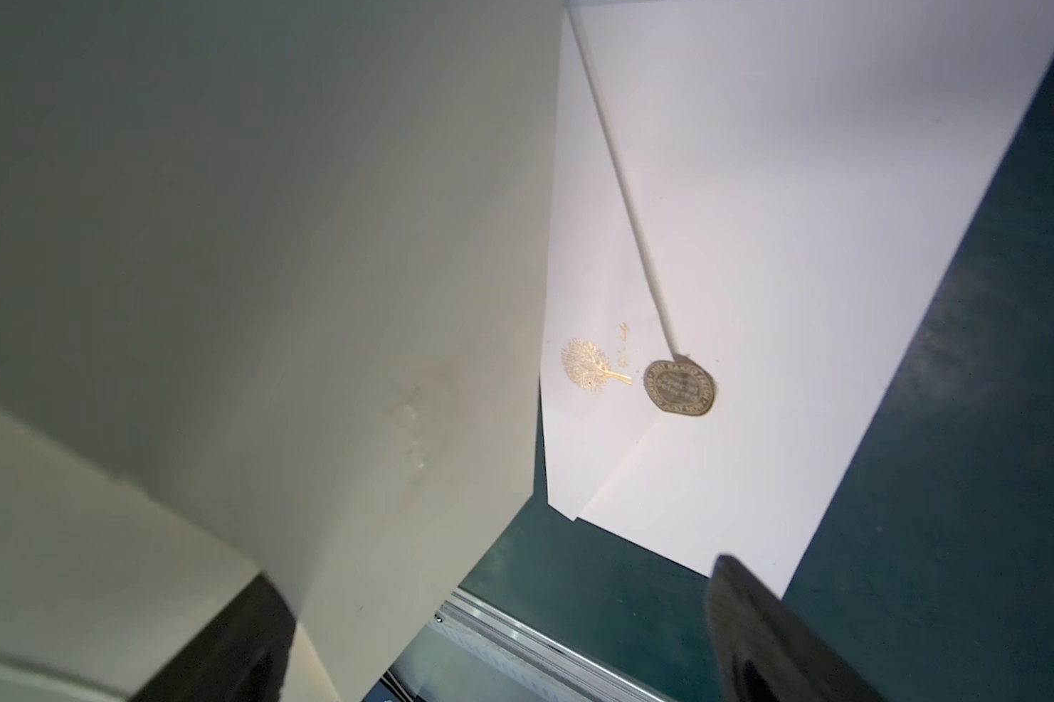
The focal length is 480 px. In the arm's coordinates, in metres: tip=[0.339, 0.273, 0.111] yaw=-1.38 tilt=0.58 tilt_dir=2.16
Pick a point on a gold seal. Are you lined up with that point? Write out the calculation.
Gold seal: at (680, 387)
Where the gripper would land: (648, 312)
Error right in the image ≈ 0.016 m
Error up in the image ≈ -0.024 m
Image right, in the arm's axes = (cos(yaw), sin(yaw)) = (cos(-1.38), sin(-1.38)) = (0.190, -0.982)
Image up, in the arm's axes = (-sin(yaw), cos(yaw)) = (0.982, 0.190)
Move = error right * image right + error up * image up = 0.016 * (0.190, -0.982) + (-0.024) * (0.982, 0.190) = (-0.021, -0.020) m
Target = tip + move = (0.339, 0.273) + (-0.021, -0.020) = (0.318, 0.253) m
Distance to move = sqrt((-0.021)^2 + (-0.020)^2) = 0.029 m
Lined up (within 0.02 m)? 0.029 >= 0.02, so no
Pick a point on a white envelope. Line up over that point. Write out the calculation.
White envelope: at (843, 217)
Where the gripper would land: (648, 312)
Error right in the image ≈ 0.039 m
Error up in the image ≈ 0.044 m
Image right, in the arm's axes = (cos(yaw), sin(yaw)) = (cos(-1.38), sin(-1.38)) = (0.190, -0.982)
Image up, in the arm's axes = (-sin(yaw), cos(yaw)) = (0.982, 0.190)
Move = error right * image right + error up * image up = 0.039 * (0.190, -0.982) + 0.044 * (0.982, 0.190) = (0.051, -0.030) m
Target = tip + move = (0.339, 0.273) + (0.051, -0.030) = (0.390, 0.243) m
Distance to move = sqrt(0.051^2 + (-0.030)^2) = 0.059 m
Lined up already (within 0.02 m)? 0.059 >= 0.02, so no
